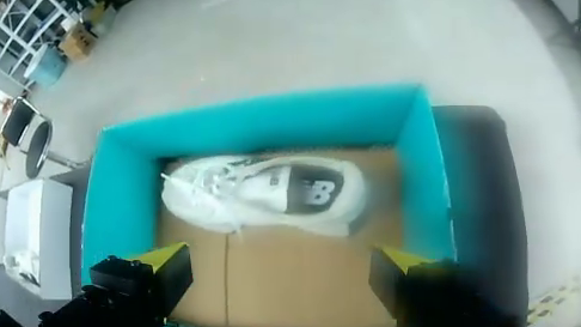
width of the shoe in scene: 7.2 cm.
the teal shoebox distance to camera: 25.3 cm.
